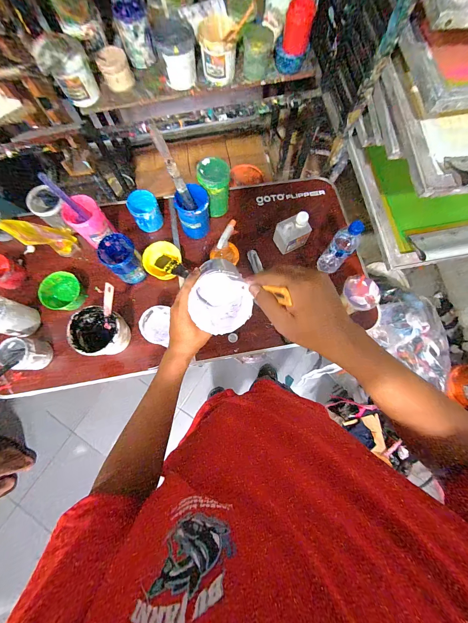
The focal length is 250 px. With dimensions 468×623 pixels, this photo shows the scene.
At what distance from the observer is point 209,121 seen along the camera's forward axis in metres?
0.882

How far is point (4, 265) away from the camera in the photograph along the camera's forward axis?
758 mm

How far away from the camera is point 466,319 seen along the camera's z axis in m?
1.374

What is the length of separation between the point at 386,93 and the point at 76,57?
86.8 centimetres

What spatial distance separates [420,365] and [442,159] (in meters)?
0.798

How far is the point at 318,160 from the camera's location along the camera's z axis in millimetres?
1470

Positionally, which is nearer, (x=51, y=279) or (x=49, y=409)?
(x=51, y=279)

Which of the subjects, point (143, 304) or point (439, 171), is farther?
point (143, 304)

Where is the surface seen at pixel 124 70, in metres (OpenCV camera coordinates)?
(-0.360, -0.793, 0.834)

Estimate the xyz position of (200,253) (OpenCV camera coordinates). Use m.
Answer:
(-0.116, -0.199, 0.872)

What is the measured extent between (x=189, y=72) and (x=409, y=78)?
630mm

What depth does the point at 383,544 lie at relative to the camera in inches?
12.76

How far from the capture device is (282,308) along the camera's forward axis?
272 mm

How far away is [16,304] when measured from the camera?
69.4 centimetres

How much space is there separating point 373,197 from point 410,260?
0.231 m

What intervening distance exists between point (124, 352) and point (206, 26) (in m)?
1.037

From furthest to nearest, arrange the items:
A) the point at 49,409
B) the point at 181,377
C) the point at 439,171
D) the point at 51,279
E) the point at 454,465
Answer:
the point at 49,409 → the point at 51,279 → the point at 439,171 → the point at 181,377 → the point at 454,465

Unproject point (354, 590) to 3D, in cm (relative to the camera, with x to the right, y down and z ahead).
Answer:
(14.7, 34.1, 31.1)

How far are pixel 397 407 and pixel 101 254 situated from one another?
71.9cm

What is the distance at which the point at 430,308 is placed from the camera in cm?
109.1

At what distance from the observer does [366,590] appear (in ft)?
1.009

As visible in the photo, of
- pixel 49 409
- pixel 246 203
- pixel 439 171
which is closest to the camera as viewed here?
pixel 439 171
